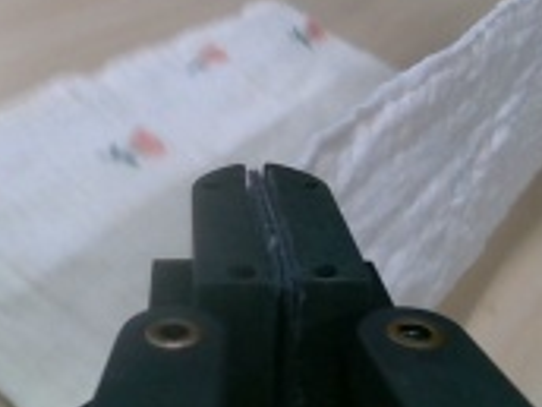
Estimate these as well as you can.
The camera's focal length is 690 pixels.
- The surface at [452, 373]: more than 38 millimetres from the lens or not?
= yes
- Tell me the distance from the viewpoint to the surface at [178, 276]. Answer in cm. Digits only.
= 9.0
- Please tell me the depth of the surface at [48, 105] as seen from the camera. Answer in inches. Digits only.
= 11.4
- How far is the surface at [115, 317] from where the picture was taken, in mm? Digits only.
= 221
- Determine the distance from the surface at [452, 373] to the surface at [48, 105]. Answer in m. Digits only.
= 0.256
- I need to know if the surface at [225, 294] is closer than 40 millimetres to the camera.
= no
